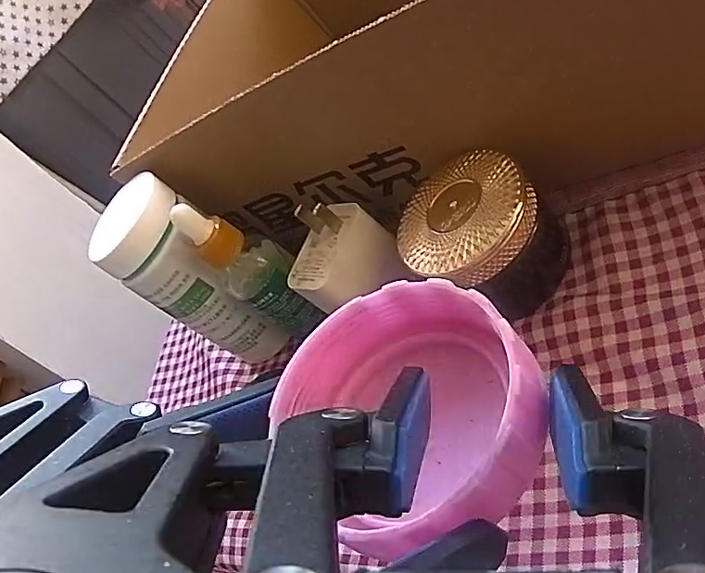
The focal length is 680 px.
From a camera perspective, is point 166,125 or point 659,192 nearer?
point 659,192

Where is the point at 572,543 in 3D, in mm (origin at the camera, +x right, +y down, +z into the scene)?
(66, 83, 202)

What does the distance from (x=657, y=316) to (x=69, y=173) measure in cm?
115.6

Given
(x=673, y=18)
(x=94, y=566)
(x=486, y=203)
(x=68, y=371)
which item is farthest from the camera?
(x=68, y=371)

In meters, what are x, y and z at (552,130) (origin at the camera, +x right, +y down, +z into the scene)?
(0.075, -0.059, 0.249)

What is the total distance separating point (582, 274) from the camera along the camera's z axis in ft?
0.83

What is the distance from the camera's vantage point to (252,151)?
0.979ft

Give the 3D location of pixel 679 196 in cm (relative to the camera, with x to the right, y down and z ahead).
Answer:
(12.1, -3.3, 23.6)

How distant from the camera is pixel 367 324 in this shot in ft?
0.56

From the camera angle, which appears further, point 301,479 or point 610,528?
point 610,528

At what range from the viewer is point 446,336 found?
6.65 inches

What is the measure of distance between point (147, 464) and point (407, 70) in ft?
0.61

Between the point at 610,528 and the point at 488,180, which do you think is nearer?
the point at 610,528

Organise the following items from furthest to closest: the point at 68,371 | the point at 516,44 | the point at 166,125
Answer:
the point at 68,371, the point at 166,125, the point at 516,44

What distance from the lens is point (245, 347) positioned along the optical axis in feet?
1.14

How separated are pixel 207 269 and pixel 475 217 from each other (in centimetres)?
13.7

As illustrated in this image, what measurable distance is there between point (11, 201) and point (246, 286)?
33.61 inches

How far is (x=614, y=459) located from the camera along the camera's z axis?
0.304 ft

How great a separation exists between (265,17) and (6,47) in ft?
2.81

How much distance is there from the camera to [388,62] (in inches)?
9.36

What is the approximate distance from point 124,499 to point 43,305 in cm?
103.0

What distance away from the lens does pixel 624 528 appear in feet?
0.64

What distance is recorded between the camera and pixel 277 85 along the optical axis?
260mm
